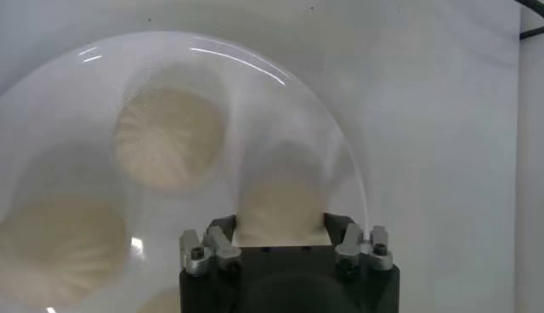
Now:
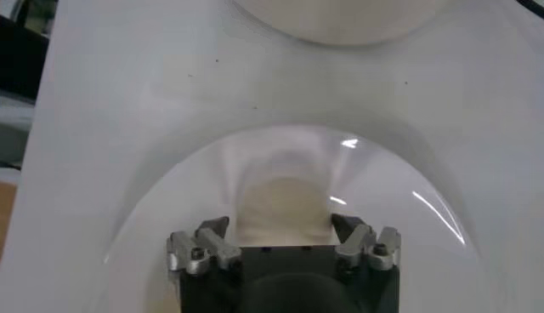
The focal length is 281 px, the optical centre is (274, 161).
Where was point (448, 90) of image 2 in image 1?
[352, 16]
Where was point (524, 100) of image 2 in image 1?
[423, 33]
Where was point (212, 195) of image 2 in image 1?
[91, 103]
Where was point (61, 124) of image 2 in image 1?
out of view
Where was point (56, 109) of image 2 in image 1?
out of view
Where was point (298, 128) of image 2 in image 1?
[185, 34]
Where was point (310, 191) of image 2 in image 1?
[200, 104]
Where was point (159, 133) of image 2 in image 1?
[34, 36]
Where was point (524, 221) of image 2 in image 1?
[412, 146]
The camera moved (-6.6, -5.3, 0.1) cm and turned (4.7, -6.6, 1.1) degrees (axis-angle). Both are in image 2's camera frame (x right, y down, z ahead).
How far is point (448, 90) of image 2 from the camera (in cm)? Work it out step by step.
Match in image 1: (352, 16)
Lens distortion: small
Without the rotation = (352, 16) rotated by (-4.7, 6.6, -1.1) degrees = (382, 37)
Shift in x = 382 − 448 = -66 px
Pixels from centre = 382 − 274 = 108 px
Depth = (focal length × move right − pixels from centre × move ahead) / shift = (281 × (-6.6) − 108 × 0.1) / (-66) = (-1854.6 − 10.8) / (-66) = -1865.4 / (-66) = 28.3 cm
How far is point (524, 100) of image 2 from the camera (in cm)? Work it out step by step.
Match in image 1: (423, 33)
Lens distortion: small
Without the rotation = (423, 33) rotated by (-4.7, 6.6, -1.1) degrees = (459, 49)
Shift in x = 459 − 524 = -65 px
Pixels from centre = 459 − 274 = 185 px
Depth = (focal length × move right − pixels from centre × move ahead) / shift = (281 × (-6.6) − 185 × 0.1) / (-65) = (-1854.6 − 18.5) / (-65) = -1873.1 / (-65) = 28.8 cm
